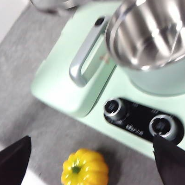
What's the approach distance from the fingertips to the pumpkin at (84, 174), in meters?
0.162 meters more.
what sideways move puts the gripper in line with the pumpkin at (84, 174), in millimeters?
For the pumpkin at (84, 174): 12 millimeters to the left.
